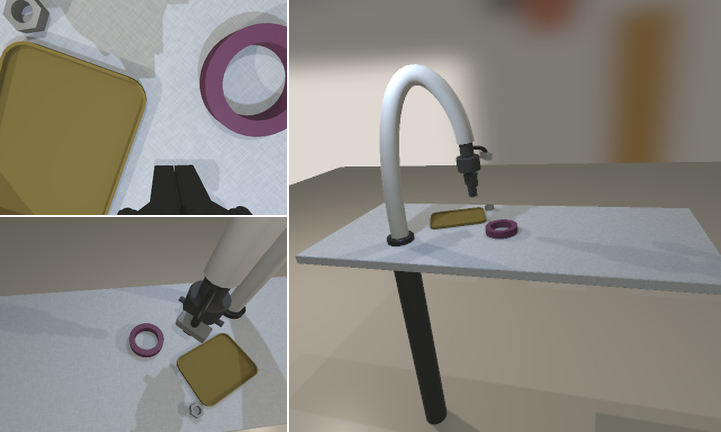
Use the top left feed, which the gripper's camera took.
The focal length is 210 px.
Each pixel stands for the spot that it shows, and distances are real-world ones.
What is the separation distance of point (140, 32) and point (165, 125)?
0.340 ft

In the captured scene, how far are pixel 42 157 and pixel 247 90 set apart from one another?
0.787ft

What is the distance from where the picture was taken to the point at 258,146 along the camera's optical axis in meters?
0.238

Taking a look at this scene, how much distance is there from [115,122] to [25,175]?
0.123 metres

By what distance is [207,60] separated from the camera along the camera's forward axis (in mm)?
211

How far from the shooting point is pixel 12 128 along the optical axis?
0.792 ft

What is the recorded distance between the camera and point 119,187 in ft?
0.832

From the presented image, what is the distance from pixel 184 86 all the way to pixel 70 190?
0.582 feet

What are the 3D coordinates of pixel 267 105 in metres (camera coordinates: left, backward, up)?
(-0.137, -0.230, 0.002)

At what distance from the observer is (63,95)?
23.3 centimetres

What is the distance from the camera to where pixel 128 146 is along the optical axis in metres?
0.240

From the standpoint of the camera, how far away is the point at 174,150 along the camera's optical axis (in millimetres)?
243

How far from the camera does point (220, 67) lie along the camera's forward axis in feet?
0.660

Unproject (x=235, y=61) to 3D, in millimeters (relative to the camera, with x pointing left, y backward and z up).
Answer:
(-99, -223, 49)

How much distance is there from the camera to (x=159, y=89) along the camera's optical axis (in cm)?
23.1

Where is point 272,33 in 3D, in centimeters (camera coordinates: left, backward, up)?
(-12.1, -19.4, 6.9)
